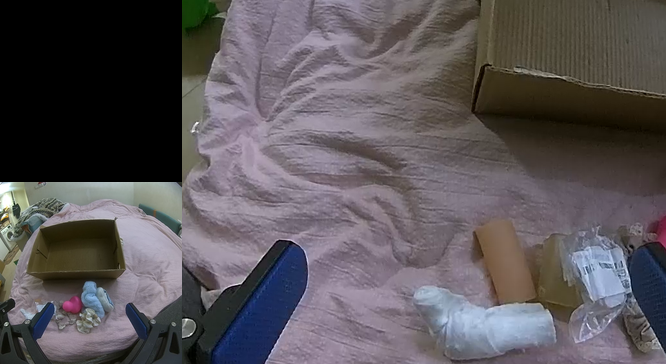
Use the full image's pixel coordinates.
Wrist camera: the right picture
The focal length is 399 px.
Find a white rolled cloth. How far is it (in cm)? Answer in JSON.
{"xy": [483, 325], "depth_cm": 18.4}
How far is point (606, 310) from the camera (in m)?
0.19
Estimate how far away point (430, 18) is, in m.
0.33
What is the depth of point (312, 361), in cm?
18.1
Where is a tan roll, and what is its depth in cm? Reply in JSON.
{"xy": [506, 261], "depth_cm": 22.0}
